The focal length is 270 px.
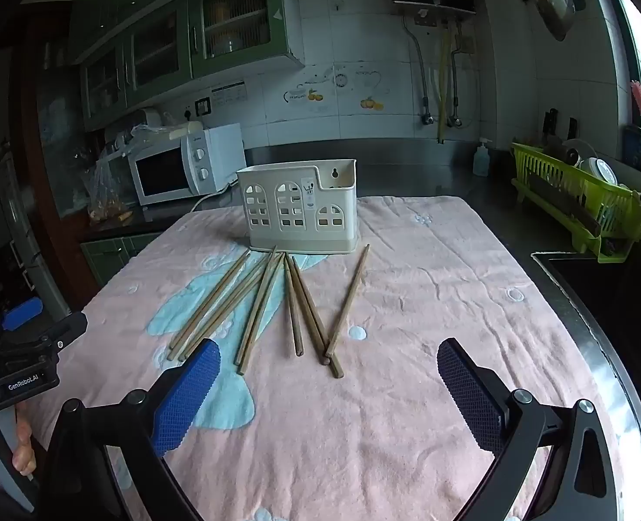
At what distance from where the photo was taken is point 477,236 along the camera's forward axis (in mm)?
445

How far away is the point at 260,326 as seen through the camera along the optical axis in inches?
12.29

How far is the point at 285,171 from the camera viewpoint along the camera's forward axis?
38.7 cm

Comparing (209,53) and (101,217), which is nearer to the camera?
(209,53)

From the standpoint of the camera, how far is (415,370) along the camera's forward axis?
0.768 ft

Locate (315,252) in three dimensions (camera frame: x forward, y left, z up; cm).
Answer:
(44.5, 0.8, 1.3)

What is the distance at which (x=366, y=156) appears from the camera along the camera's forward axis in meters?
1.110

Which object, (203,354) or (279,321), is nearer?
(203,354)

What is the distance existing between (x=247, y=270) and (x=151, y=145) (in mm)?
856

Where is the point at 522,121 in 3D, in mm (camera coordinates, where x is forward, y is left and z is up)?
(772, -839, 590)

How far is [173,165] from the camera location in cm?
87.0

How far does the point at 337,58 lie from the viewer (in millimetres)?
906

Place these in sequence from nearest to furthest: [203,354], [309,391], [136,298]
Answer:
[203,354], [309,391], [136,298]

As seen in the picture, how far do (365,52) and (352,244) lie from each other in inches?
38.29

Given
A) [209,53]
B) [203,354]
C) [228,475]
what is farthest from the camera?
[209,53]

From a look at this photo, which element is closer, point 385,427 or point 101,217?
point 385,427

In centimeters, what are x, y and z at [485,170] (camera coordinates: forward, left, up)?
(88.7, -65.8, 36.6)

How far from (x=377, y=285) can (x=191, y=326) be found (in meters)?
0.254

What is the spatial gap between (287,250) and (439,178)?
0.707m

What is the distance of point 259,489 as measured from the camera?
14.7 cm

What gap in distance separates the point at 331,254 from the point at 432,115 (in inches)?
37.35

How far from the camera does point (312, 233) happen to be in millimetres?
430

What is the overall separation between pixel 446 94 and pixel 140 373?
131.3 centimetres
